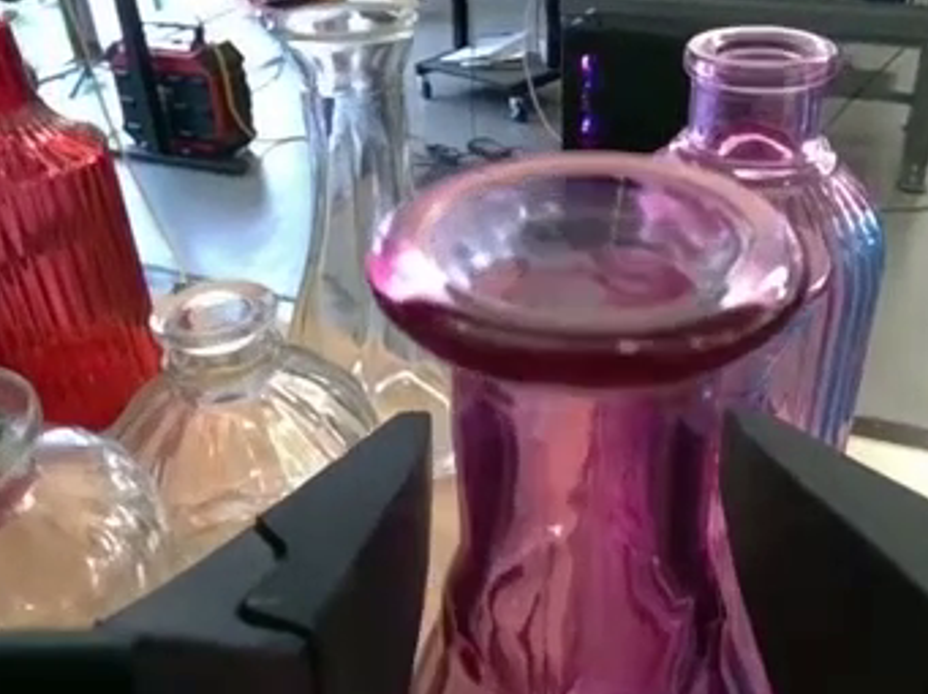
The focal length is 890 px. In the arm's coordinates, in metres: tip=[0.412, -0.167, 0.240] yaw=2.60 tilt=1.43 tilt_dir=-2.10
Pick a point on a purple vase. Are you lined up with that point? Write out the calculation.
Purple vase: at (591, 276)
Going straight down, the gripper lands at: (583, 445)
Gap right in the picture ≈ 0.001 m
Gap up in the picture ≈ -0.010 m (as if seen from straight overhead; perspective puts the point's pixel above the landing spot)
Picture right, in the arm's axes = (cos(yaw), sin(yaw)) = (cos(2.60), sin(2.60)) = (-0.857, 0.516)
Picture up, in the arm's axes = (-sin(yaw), cos(yaw)) = (-0.516, -0.857)
Move = gap right · picture right + gap up · picture up = 0.001 · (-0.857, 0.516) + (-0.010) · (-0.516, -0.857) = (0.004, 0.009) m
Goal = tip + move = (0.412, -0.167) + (0.004, 0.009) = (0.416, -0.158) m
Distance to move = √(0.004² + 0.009²) = 0.010 m
Lined up (within 0.02 m)? 0.010 < 0.02, so yes
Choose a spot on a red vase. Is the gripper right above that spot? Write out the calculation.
Red vase: at (4, 180)
Going straight down, the gripper lands at: (583, 445)
Gap right in the picture ≈ -0.147 m
Gap up in the picture ≈ 0.138 m
Picture right, in the arm's axes = (cos(yaw), sin(yaw)) = (cos(2.60), sin(2.60)) = (-0.857, 0.516)
Picture up, in the arm's axes = (-sin(yaw), cos(yaw)) = (-0.516, -0.857)
Move = gap right · picture right + gap up · picture up = -0.147 · (-0.857, 0.516) + 0.138 · (-0.516, -0.857) = (0.055, -0.194) m
Goal = tip + move = (0.412, -0.167) + (0.055, -0.194) = (0.467, -0.361) m
Distance to move = √(0.055² + (-0.194)²) = 0.202 m
Lined up (within 0.02 m)? 0.202 ≥ 0.02, so no
